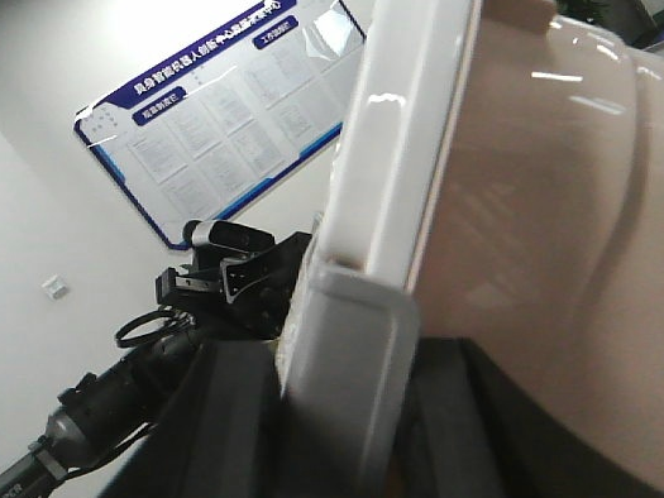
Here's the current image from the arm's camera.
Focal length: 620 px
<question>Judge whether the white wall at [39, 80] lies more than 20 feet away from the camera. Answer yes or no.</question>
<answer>no</answer>
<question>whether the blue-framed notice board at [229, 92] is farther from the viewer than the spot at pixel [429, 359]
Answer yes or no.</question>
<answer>yes</answer>
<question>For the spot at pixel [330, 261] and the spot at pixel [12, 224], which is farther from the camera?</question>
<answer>Seen from the camera, of the spot at pixel [330, 261] and the spot at pixel [12, 224] the further one is the spot at pixel [12, 224].</answer>
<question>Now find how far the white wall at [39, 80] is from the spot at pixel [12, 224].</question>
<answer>The estimated distance from the white wall at [39, 80] to the spot at pixel [12, 224] is 2.3 feet.</answer>
